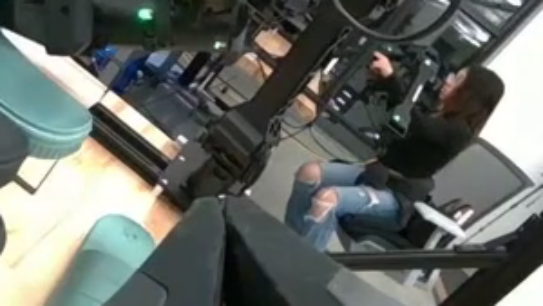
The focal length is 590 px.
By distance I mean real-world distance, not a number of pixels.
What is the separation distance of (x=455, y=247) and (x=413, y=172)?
1.76 m

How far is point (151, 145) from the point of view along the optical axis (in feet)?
2.94

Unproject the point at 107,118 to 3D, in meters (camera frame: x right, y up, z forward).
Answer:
(-0.250, 0.052, 0.868)

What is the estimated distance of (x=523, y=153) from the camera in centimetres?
476.9

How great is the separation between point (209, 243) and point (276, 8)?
1.380 ft

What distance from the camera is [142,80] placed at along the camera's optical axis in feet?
9.73

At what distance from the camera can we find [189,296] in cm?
6.8

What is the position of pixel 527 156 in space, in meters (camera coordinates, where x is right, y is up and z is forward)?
(1.886, -0.018, 4.772)

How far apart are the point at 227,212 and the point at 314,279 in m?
0.03

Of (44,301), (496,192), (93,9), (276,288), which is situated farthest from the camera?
(496,192)

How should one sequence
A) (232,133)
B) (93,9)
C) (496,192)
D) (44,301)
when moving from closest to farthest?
(93,9) < (44,301) < (232,133) < (496,192)

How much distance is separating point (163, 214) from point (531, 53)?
4.43 meters

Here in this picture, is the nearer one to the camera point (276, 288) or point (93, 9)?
point (276, 288)

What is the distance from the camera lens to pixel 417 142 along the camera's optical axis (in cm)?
249.5

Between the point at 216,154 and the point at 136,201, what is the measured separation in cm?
13.0

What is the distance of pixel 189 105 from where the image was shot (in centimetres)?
302.5

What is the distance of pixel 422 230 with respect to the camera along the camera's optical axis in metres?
2.65

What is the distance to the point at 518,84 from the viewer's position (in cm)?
469.2

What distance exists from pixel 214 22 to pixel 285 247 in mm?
385

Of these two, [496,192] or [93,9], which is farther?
[496,192]

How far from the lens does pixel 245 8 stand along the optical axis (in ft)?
1.52

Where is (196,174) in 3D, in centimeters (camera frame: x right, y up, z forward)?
(-10.9, -3.1, 83.3)

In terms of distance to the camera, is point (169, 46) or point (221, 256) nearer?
point (221, 256)
